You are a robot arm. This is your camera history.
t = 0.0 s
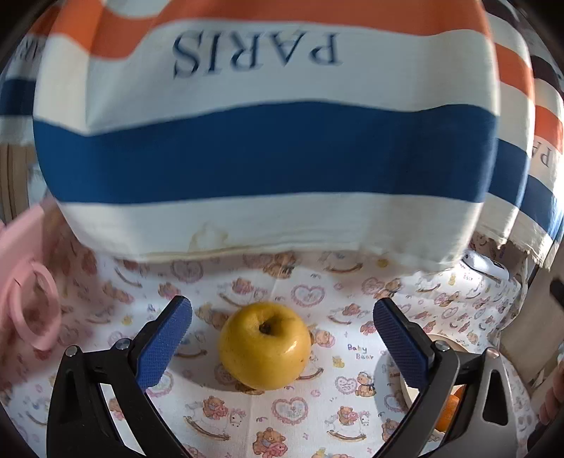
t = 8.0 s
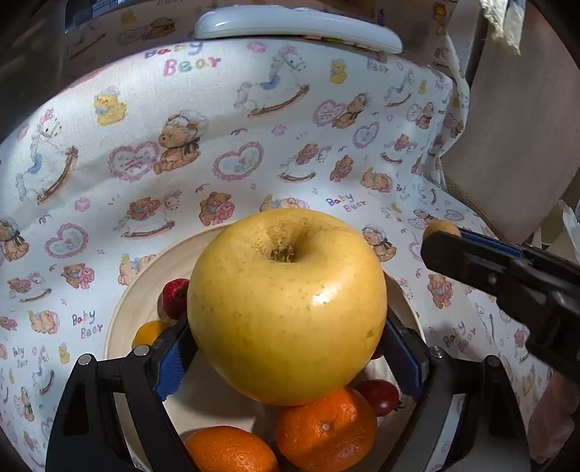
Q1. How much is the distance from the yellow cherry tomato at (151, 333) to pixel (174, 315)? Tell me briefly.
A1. roughly 2.2 centimeters

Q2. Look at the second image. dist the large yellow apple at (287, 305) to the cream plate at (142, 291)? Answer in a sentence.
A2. The distance is about 11.3 centimeters.

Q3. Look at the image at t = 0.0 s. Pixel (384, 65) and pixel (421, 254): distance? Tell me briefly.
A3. approx 13.8 centimeters

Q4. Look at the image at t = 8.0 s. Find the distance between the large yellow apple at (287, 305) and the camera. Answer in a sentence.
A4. I'd estimate 6.1 centimeters.

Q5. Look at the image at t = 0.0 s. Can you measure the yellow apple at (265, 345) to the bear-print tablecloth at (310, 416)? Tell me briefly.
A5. ~9.8 centimeters

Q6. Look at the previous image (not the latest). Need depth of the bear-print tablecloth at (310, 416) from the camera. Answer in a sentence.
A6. I'd estimate 15.3 centimeters.

